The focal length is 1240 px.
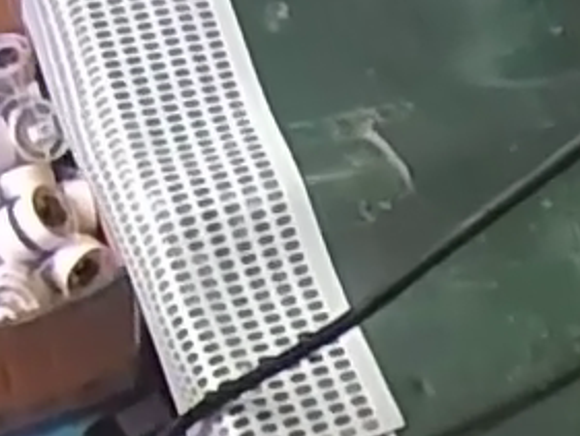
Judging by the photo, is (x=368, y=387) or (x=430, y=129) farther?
(x=430, y=129)

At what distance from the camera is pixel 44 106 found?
108.1 cm

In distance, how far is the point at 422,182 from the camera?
0.442 meters

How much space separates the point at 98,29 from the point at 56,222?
612 mm

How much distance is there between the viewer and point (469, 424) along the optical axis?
40.2cm

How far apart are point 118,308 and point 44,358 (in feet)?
0.231

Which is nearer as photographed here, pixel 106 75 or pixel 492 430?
pixel 492 430

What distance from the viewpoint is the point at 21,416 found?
3.468ft

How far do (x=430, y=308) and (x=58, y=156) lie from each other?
2.360ft

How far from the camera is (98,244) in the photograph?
3.539ft

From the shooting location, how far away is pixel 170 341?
0.457 m

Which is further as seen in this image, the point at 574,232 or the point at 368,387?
the point at 574,232

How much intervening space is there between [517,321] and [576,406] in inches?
1.36

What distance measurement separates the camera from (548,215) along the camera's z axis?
1.459 feet

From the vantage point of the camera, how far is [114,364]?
3.536 feet

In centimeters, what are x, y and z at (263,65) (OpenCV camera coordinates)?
(-1.0, -5.7, 46.6)

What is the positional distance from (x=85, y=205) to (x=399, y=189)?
2.334ft

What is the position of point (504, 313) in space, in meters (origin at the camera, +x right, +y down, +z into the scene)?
(0.073, 0.033, 0.429)

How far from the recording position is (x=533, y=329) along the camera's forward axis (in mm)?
426

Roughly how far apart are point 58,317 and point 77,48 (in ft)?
1.610

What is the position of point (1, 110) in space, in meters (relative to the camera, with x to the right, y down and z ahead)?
(-0.259, -0.096, 1.100)
